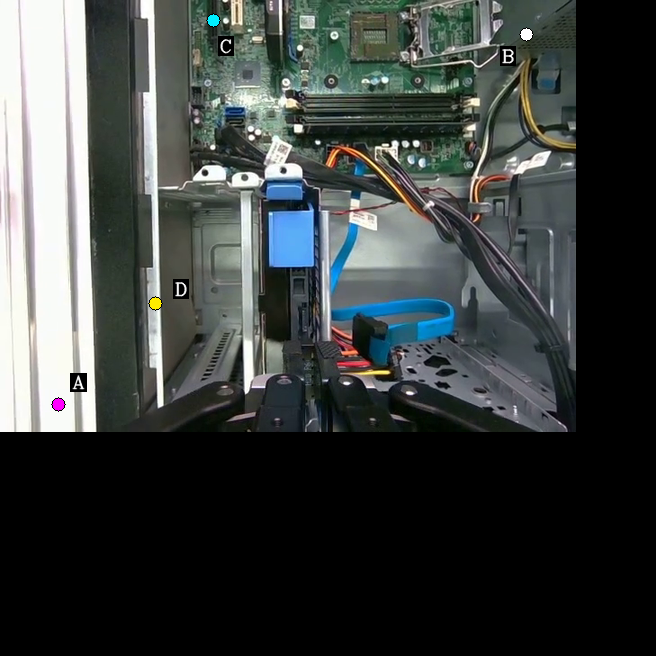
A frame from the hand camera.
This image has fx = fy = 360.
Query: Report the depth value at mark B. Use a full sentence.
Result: The camera's distance to mark B comes out to 25.6 centimeters.
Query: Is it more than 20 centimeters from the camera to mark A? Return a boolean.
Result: true
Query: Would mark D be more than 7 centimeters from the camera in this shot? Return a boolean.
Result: true
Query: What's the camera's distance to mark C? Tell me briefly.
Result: Mark C appears at a camera distance of 30.2 centimeters.
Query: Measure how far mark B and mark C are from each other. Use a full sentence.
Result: The estimated distance from mark C to mark B is 24.3 centimeters.
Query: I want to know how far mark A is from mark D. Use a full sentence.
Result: The distance separating mark A and mark D is roughly 26.4 centimeters.
